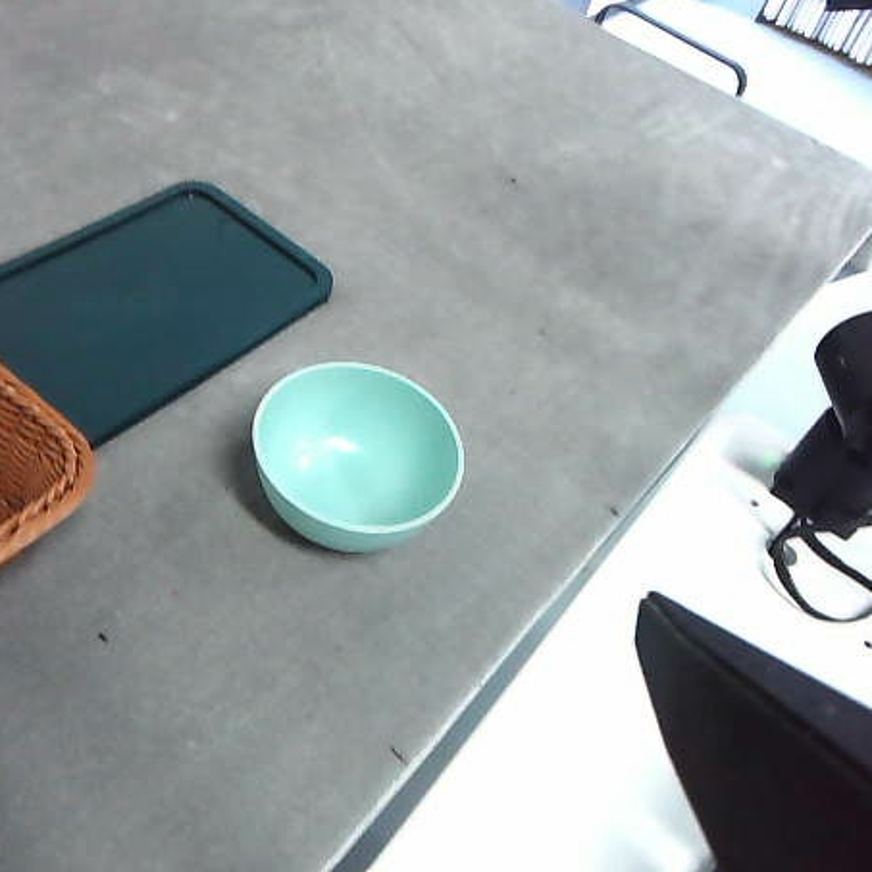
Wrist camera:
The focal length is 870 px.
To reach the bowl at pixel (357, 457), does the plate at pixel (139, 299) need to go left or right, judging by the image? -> Right.
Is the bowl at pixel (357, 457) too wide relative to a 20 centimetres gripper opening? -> Nope.
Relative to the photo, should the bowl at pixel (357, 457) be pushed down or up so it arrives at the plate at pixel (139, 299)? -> Up.
